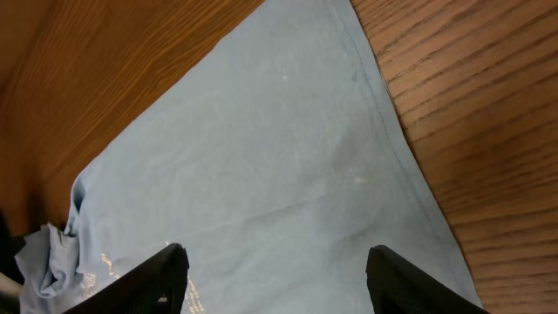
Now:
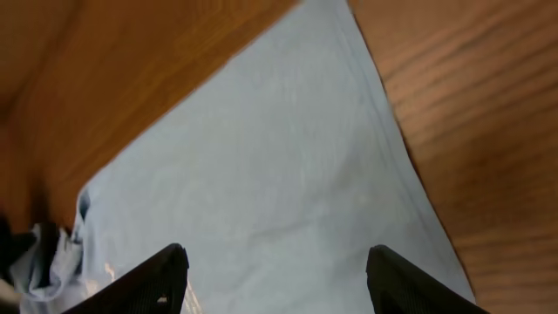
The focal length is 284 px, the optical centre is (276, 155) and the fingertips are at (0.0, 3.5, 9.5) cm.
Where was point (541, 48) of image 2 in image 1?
[540, 15]
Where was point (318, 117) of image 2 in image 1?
[311, 96]
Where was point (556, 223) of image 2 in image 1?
[553, 197]
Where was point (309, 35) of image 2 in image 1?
[299, 11]
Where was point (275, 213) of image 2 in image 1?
[269, 196]
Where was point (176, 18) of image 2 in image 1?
out of view
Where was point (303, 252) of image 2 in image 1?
[299, 236]
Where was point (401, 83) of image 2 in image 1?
[395, 58]
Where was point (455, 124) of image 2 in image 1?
[451, 99]
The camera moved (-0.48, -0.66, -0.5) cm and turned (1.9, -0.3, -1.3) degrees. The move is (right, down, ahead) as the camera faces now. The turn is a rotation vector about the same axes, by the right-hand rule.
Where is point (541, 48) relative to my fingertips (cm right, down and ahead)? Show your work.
Same point in image 1: (540, 15)
Lens distortion: small
Without the rotation = (540, 15) rotated by (-1.9, 0.3, 1.3) degrees = (542, 32)
Disparity in y = 32 - 48 = -16 px
Pixels from centre = 32 - 155 = -123 px
Depth = (focal length * move down - pixels from centre * move ahead) / disparity = (284 * (-0.66) - (-123) * (-0.5)) / (-16) = (-187.44 - 61.5) / (-16) = -248.94 / (-16) = 15.6 cm
Right of the camera ≈ 14.8 cm
Down from the camera ≈ -5.9 cm
Offset = (right, down, depth) - fingertips = (14.8, -5.9, 15.6) - (0.0, 3.5, 9.5) = (14.8, -9.4, 6.1) cm
Is that point where the fingertips would close? no
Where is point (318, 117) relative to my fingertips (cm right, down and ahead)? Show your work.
Same point in image 1: (311, 96)
Lens distortion: small
Without the rotation = (311, 96) rotated by (-1.9, 0.3, 1.3) degrees = (314, 107)
Disparity in y = 107 - 117 = -10 px
Pixels from centre = 107 - 155 = -48 px
Depth = (focal length * move down - pixels from centre * move ahead) / disparity = (284 * (-0.66) - (-48) * (-0.5)) / (-10) = (-187.44 - 24) / (-10) = -211.44 / (-10) = 21.1 cm
Right of the camera = (x - centre x) * depth / focal length = (318 - 276) * 21.1 / 284 = 3.1 cm
Down from the camera = (y - centre y) * depth / focal length = (117 - 155) * 21.1 / 284 = -2.8 cm
Offset = (right, down, depth) - fingertips = (3.1, -2.8, 21.1) - (0.0, 3.5, 9.5) = (3.1, -6.3, 11.6) cm
Is that point where the fingertips would close? no
